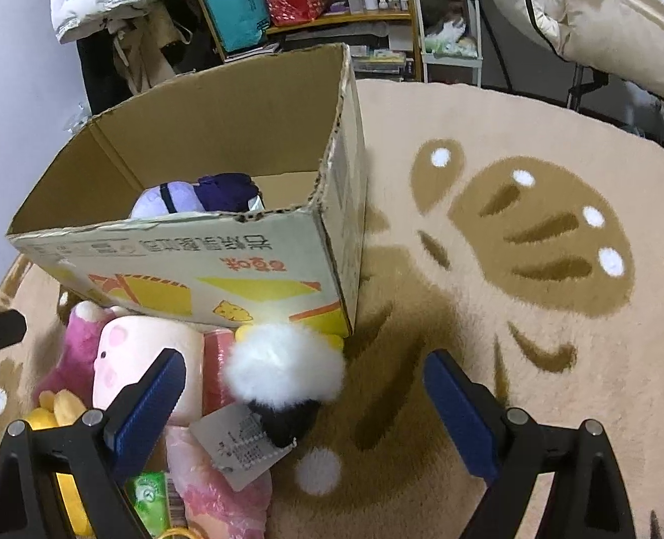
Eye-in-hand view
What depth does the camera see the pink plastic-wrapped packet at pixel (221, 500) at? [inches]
around 4.5 in
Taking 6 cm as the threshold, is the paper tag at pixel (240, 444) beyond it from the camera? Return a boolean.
true
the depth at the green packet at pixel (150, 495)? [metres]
around 0.113 m
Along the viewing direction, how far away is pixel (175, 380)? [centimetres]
around 9.3 cm
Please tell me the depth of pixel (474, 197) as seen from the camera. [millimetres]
around 217 mm
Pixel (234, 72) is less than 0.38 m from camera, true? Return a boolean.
true
